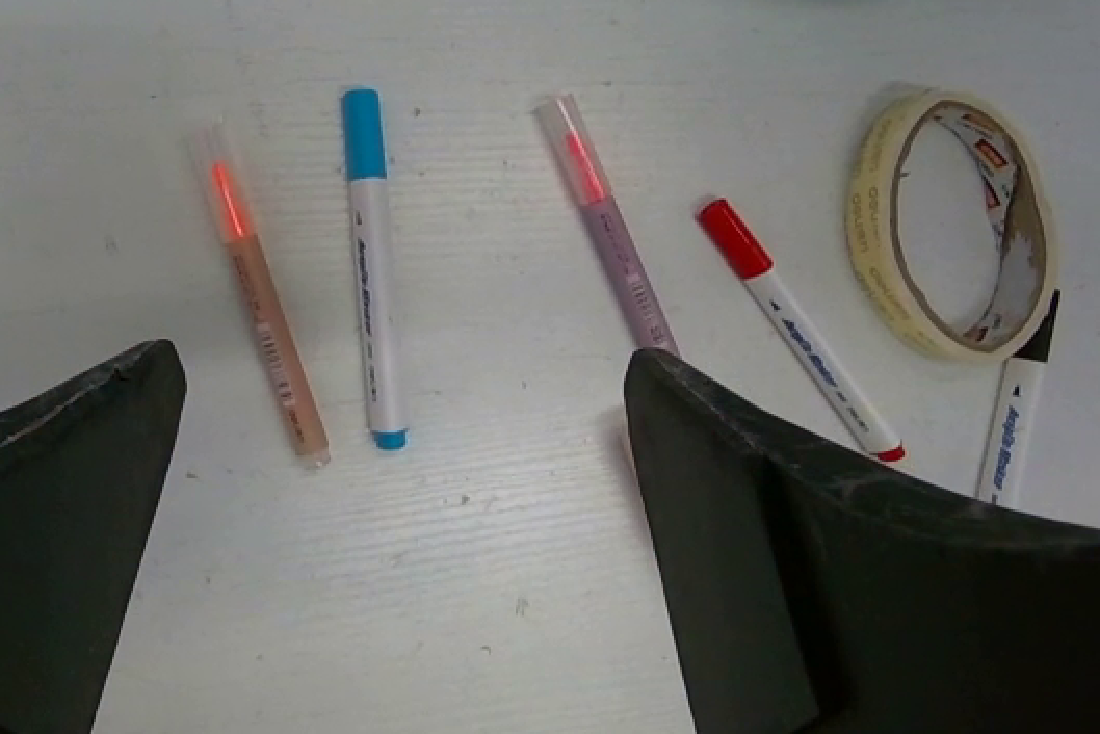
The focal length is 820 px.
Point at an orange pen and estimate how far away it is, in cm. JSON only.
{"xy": [217, 169], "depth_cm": 27.3}
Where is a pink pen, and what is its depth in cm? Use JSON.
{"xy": [558, 113], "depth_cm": 29.2}
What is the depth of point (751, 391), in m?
0.31
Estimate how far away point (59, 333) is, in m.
0.27
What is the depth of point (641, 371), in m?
0.14
